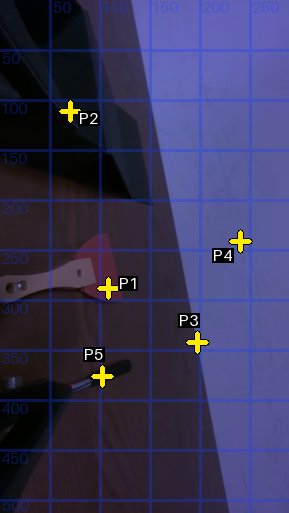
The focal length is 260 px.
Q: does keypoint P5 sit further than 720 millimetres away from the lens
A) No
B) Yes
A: A
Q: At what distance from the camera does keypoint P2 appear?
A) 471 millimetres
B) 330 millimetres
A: B
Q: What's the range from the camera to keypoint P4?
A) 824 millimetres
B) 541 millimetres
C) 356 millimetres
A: B
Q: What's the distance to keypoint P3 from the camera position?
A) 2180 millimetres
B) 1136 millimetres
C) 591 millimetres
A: C
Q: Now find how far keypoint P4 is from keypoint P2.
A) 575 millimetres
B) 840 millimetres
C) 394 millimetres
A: C
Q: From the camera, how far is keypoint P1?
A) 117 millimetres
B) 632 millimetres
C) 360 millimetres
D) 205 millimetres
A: C
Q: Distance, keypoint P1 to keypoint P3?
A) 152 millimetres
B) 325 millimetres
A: B
